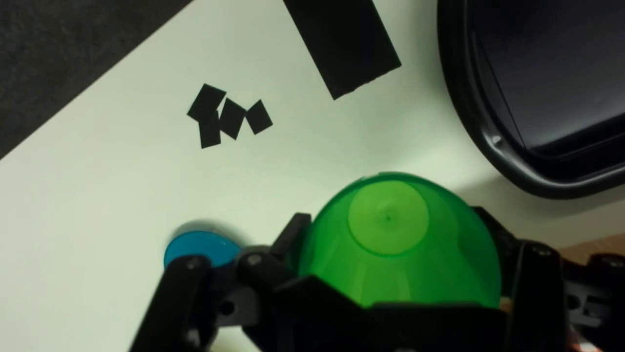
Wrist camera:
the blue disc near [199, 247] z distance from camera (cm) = 31.8
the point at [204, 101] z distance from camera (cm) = 26.8
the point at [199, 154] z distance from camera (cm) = 28.8
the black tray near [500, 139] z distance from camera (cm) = 19.9
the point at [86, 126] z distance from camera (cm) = 30.1
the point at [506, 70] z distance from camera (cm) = 21.4
